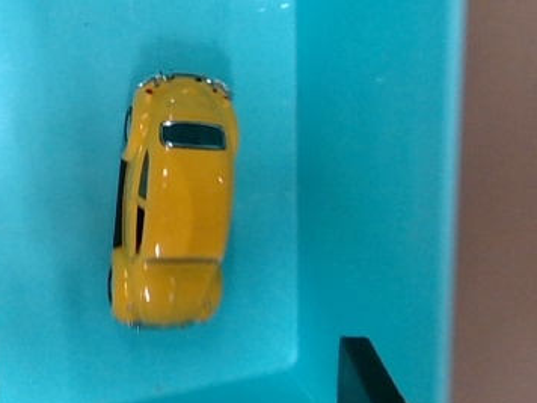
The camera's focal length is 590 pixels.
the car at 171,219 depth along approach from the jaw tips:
0.061 metres
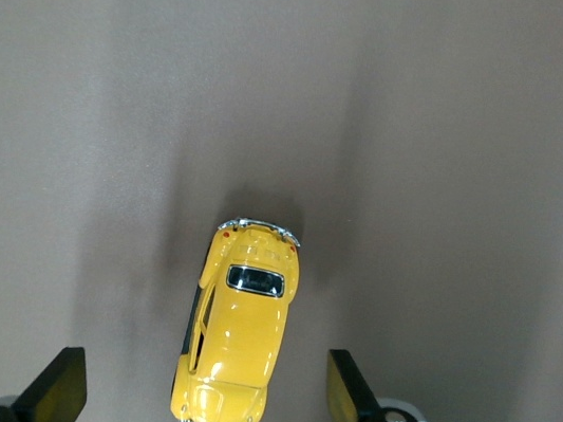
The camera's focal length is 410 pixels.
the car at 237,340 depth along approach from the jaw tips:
0.017 metres
